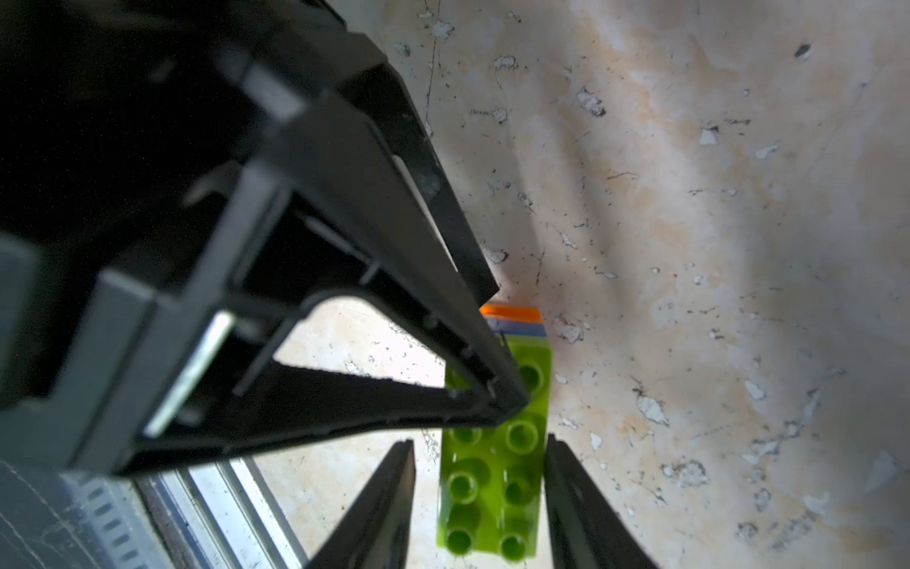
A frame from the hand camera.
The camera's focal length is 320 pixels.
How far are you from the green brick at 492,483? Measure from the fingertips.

~0.4in

